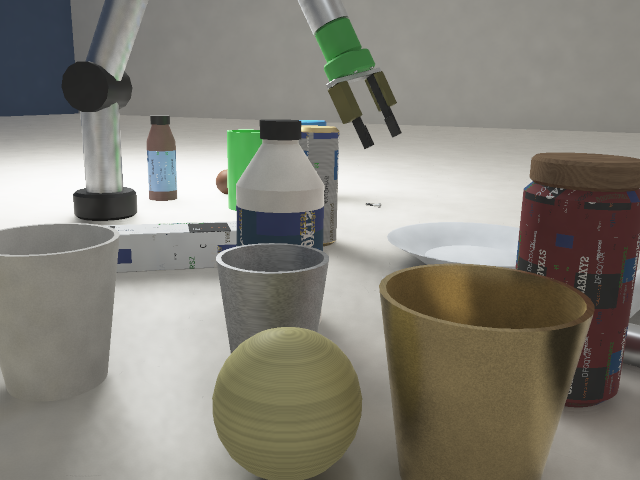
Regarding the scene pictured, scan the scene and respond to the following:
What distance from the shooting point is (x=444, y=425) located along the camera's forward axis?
237 mm

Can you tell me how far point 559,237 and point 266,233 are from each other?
0.629ft

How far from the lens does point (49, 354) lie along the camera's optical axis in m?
0.33

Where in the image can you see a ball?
[287, 404]

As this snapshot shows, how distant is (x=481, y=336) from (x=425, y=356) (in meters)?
0.03

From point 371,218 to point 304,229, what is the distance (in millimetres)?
435

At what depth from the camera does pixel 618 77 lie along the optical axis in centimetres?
311.2

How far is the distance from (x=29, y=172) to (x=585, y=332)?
4.044 ft

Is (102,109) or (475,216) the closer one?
(102,109)

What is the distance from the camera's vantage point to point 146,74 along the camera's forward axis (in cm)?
388.4

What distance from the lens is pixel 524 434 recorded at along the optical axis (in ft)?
0.77

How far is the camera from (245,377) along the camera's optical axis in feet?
0.82

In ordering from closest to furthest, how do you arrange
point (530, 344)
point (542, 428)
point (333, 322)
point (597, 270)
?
point (530, 344)
point (542, 428)
point (597, 270)
point (333, 322)

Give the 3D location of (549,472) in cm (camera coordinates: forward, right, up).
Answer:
(28.2, 10.8, -10.9)

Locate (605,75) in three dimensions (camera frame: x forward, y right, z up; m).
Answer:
(3.127, 1.491, 0.859)

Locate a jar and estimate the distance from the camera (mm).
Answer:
(586, 252), 315 mm

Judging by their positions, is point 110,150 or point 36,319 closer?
point 36,319

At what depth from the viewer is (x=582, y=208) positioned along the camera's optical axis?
311 millimetres

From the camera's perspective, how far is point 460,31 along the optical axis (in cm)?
328.2
